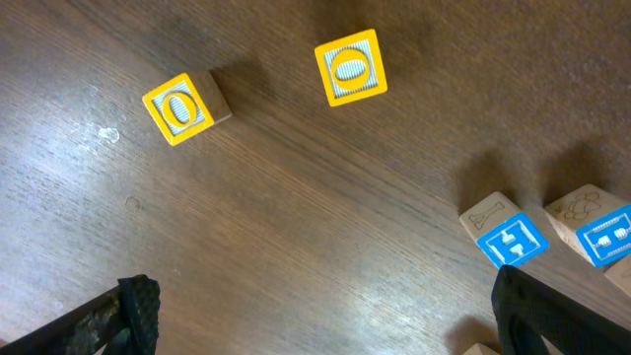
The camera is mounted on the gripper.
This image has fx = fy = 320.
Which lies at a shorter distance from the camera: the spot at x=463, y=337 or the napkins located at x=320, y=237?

I'd need a view that shows the napkins, and this one doesn't.

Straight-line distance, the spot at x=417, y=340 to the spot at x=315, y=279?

roughly 96 mm

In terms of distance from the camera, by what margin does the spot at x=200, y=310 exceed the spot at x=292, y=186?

45 mm more distance.

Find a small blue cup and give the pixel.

I can't spot any small blue cup.

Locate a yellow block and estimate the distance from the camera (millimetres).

x=351, y=67, 157 mm

